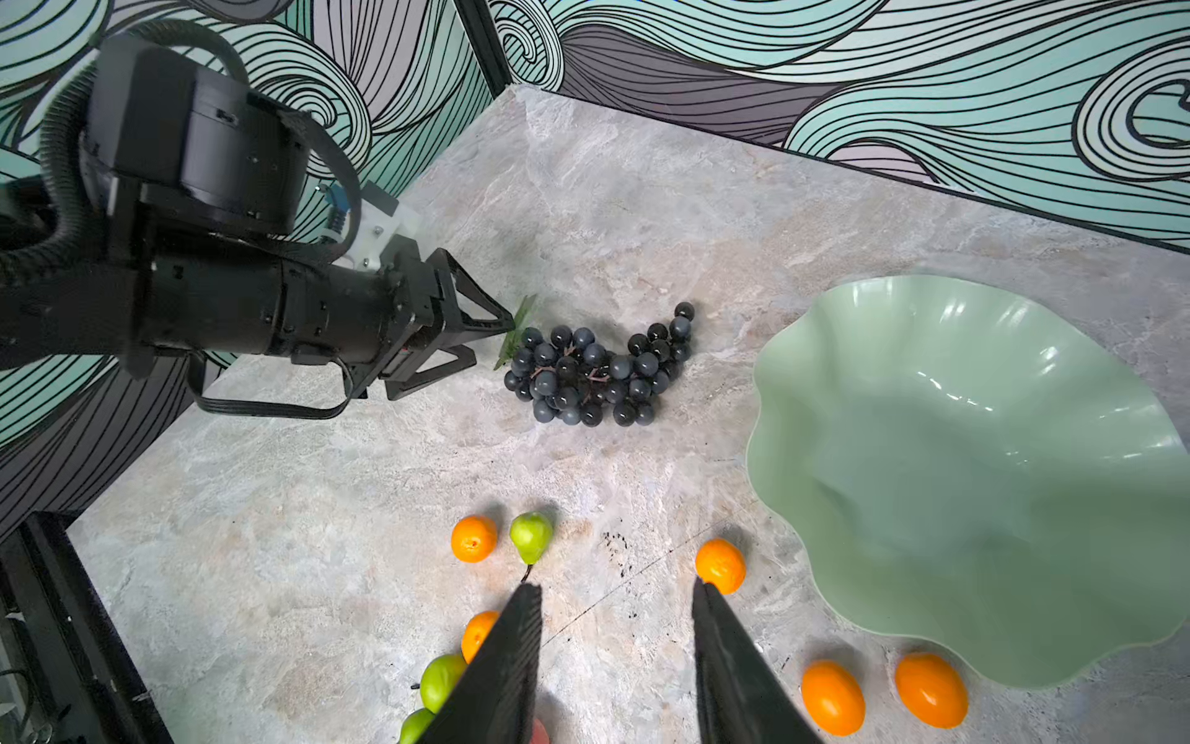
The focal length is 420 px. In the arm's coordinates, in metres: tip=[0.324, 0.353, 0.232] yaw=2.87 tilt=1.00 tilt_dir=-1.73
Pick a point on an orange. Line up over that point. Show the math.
Orange: pixel (931, 690)
Spot straight below the gripper: (663, 618)
Offset right in the picture ≈ 0.145 m
Offset up in the picture ≈ -0.034 m
Picture right, in the arm's axes = (cos(yaw), sin(yaw)) = (cos(2.87), sin(2.87)) = (-0.963, 0.268)
Picture up, in the arm's axes = (-sin(yaw), cos(yaw)) = (-0.268, -0.963)
Move = offset right * picture right + offset up * picture up = 0.145 * (-0.963, 0.268) + (-0.034) * (-0.268, -0.963) = (-0.131, 0.072) m
New position = tip + move = (0.324, 0.353) + (-0.131, 0.072) = (0.193, 0.425) m
Length of the move = sqrt((-0.131)^2 + 0.072^2) = 0.149 m
Already lined up (within 0.02 m)? 0.149 >= 0.02, so no
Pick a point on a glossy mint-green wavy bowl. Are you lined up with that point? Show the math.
Glossy mint-green wavy bowl: pixel (969, 460)
Spot straight below the gripper: (663, 618)
Offset right in the picture ≈ 0.222 m
Offset up in the picture ≈ 0.088 m
Picture right, in the arm's axes = (cos(yaw), sin(yaw)) = (cos(2.87), sin(2.87)) = (-0.963, 0.268)
Picture up, in the arm's axes = (-sin(yaw), cos(yaw)) = (-0.268, -0.963)
Move = offset right * picture right + offset up * picture up = 0.222 * (-0.963, 0.268) + 0.088 * (-0.268, -0.963) = (-0.237, -0.025) m
New position = tip + move = (0.324, 0.353) + (-0.237, -0.025) = (0.087, 0.328) m
Length of the move = sqrt((-0.237)^2 + (-0.025)^2) = 0.238 m
Lined up (within 0.02 m)? 0.238 >= 0.02, so no
